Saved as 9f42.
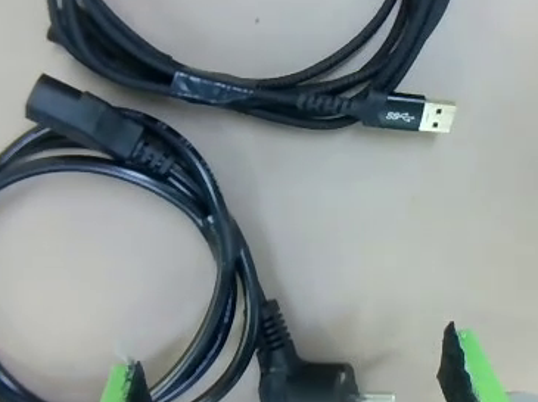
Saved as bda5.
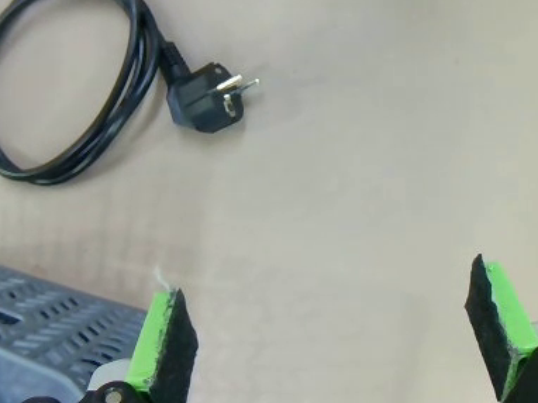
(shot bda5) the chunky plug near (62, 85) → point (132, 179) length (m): 0.08
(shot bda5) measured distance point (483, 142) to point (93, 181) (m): 0.25
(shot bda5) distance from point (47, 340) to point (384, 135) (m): 0.22
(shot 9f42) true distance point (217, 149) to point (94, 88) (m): 0.06
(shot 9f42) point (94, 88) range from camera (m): 0.22
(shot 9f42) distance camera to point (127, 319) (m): 0.23
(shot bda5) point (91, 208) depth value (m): 0.33
